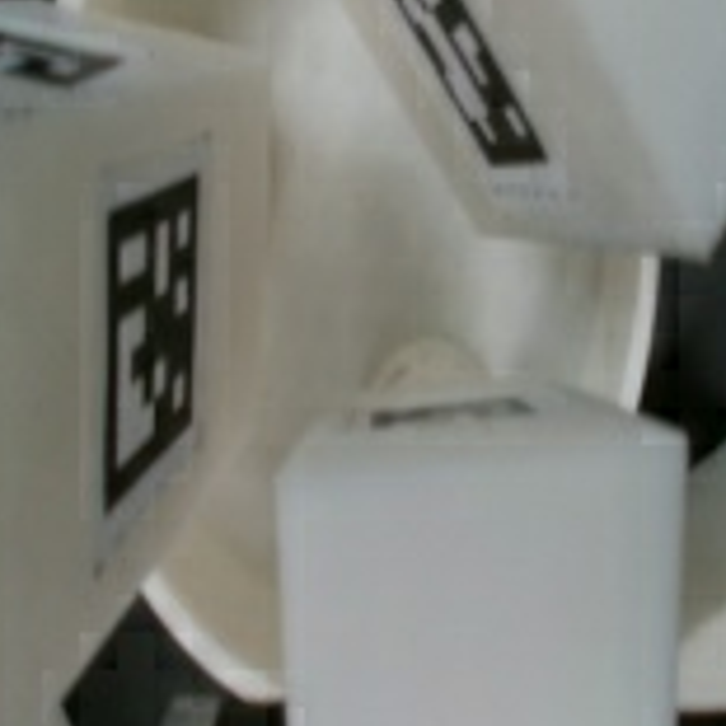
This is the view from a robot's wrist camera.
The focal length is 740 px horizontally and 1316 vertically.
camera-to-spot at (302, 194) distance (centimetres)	14
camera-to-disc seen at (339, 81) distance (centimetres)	14
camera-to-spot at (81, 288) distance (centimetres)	8
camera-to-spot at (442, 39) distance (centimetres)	9
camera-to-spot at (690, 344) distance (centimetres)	16
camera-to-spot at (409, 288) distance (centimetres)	15
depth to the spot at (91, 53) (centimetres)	9
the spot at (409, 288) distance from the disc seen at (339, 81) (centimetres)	3
